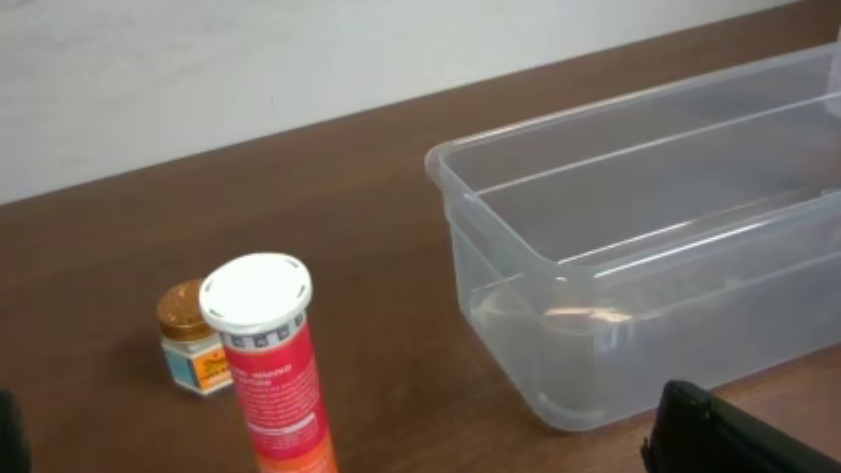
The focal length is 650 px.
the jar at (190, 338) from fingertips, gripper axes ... 7.8 centimetres left; 14.1 centimetres down; 19.3 centimetres forward
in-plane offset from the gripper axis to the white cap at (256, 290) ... 2.4 centimetres left; 3.4 centimetres down
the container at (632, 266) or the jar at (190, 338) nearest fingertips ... the container
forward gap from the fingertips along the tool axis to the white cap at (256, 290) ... 8.3 centimetres
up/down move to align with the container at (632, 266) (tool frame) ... 5.6 centimetres down
